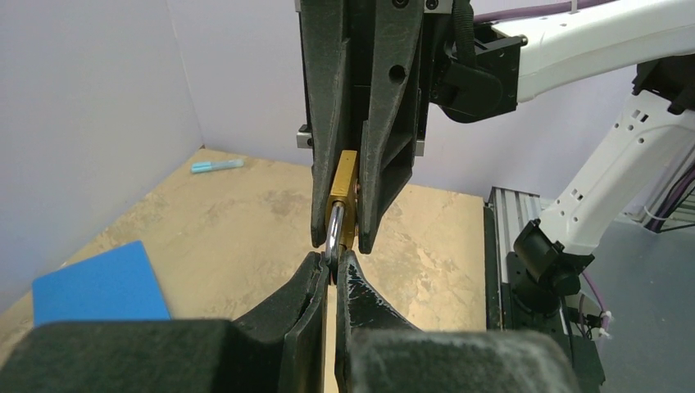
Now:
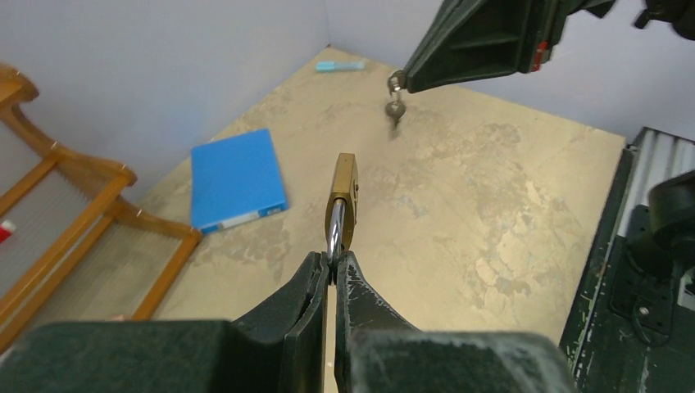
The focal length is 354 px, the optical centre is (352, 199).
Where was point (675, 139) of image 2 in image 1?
[516, 193]
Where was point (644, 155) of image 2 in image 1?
[500, 209]
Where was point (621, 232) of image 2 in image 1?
[504, 279]
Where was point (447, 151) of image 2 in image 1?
hidden
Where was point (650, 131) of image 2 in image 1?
[497, 189]
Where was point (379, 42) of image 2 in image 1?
[255, 139]
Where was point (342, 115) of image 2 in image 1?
[226, 213]
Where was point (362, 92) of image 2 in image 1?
[245, 188]
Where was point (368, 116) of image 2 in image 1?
[254, 211]
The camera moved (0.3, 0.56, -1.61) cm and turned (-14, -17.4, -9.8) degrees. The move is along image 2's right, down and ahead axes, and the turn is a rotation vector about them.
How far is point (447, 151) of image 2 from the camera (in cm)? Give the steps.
Match in image 1: hidden, so can't triangulate
Estimated depth ≈ 66.4 cm
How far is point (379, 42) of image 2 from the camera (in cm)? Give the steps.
Match in image 1: (255, 139)
Lens distortion: small
Without the rotation = (255, 139) rotated by (14, 17.4, 9.8) degrees = (381, 40)
Shift in x = 381 - 379 = 2 px, too small to triangulate
Estimated depth ≈ 85.1 cm
